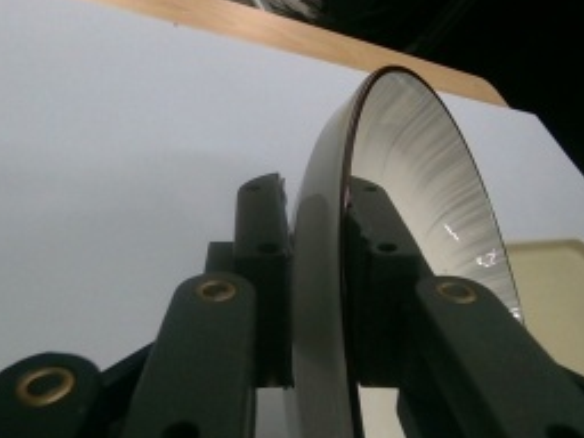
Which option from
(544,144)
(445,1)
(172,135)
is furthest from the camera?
(445,1)

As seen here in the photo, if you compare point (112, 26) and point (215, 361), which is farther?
point (112, 26)

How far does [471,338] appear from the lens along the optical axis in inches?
2.63

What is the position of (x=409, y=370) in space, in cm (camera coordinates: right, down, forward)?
(1.9, 2.5, 8.0)

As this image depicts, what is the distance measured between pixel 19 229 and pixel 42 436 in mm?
190

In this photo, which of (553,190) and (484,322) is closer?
(484,322)

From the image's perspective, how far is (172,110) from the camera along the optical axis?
0.318 m

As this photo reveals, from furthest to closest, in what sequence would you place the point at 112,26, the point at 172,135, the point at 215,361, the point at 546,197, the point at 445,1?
the point at 445,1, the point at 546,197, the point at 112,26, the point at 172,135, the point at 215,361

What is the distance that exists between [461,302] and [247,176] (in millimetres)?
253

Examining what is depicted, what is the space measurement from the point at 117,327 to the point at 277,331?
147mm

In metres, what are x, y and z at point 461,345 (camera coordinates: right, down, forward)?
(0.022, 0.017, 0.065)

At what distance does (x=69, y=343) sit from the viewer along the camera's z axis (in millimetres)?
193

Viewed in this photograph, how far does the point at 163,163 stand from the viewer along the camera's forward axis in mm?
286

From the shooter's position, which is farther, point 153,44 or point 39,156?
point 153,44

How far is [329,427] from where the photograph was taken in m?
0.080

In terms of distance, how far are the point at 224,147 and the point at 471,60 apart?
1.501 meters

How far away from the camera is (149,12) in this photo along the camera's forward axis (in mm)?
412

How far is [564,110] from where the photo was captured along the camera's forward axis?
52.72 inches

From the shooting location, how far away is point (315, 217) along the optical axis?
0.321 ft

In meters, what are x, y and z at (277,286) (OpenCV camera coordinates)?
(-0.003, 0.012, 0.086)

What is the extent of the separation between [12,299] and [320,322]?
0.160 m

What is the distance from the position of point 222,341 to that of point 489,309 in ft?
0.129

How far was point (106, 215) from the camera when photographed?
0.797 ft
